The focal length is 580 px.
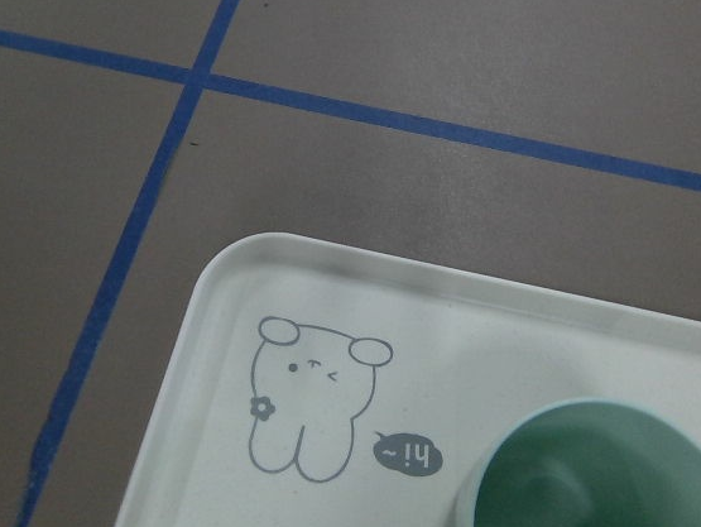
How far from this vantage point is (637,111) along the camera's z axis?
0.304 metres

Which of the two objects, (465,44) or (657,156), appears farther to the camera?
(465,44)

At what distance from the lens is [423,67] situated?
313 millimetres

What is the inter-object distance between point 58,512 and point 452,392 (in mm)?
170

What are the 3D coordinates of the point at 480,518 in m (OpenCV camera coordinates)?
(0.053, 0.103, 0.237)

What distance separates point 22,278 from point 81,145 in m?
0.072

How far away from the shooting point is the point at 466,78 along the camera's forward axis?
0.311 metres

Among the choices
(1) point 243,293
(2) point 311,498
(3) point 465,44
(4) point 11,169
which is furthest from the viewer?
(3) point 465,44

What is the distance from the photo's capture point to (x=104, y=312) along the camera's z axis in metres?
0.269

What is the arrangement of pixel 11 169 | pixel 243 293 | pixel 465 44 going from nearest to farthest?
1. pixel 243 293
2. pixel 11 169
3. pixel 465 44

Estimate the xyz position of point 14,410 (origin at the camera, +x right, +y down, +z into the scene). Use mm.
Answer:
(-145, 63, 255)

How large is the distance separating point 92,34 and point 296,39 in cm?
11.2

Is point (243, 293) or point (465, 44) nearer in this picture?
point (243, 293)

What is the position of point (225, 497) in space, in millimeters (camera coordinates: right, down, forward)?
(-51, 95, 240)

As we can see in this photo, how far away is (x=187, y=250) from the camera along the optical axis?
0.278 m

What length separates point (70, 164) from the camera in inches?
11.54

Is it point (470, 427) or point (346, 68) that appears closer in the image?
point (470, 427)

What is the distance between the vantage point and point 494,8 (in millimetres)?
327

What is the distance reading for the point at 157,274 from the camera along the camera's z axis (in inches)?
10.80

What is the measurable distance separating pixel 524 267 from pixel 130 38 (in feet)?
0.798

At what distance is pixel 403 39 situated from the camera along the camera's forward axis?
319 mm

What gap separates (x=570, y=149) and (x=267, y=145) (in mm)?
156

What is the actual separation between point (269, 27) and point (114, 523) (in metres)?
0.255
